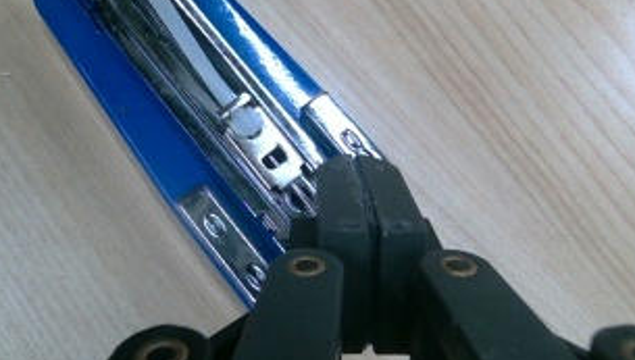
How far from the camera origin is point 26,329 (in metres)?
0.123

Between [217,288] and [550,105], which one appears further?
[550,105]

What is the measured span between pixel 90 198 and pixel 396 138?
0.095 m

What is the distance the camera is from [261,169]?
0.110 meters

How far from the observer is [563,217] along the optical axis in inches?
5.78

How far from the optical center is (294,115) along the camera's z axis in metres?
0.114

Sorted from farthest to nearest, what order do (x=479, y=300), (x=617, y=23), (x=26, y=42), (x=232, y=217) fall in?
(x=617, y=23) > (x=26, y=42) > (x=232, y=217) > (x=479, y=300)

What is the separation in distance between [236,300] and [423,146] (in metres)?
0.076

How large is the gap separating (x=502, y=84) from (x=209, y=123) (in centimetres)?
10.3

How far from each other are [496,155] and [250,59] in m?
0.086

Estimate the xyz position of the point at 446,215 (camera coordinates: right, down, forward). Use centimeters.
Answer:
(4.1, 1.1, 14.3)

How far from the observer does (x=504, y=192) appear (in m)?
0.147

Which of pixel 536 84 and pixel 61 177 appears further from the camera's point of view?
pixel 536 84

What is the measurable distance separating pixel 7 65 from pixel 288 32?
8.9 cm

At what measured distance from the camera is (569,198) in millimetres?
149

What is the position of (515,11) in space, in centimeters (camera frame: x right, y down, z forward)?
(7.2, -6.2, 16.3)

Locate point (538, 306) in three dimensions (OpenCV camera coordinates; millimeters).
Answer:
(68, 39, 139)

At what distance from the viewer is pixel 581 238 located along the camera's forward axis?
0.478 ft

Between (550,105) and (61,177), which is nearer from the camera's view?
(61,177)

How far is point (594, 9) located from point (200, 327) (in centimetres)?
17.7

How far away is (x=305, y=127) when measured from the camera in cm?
11.3

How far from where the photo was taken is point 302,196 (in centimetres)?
10.8

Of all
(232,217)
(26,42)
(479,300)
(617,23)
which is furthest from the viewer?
(617,23)
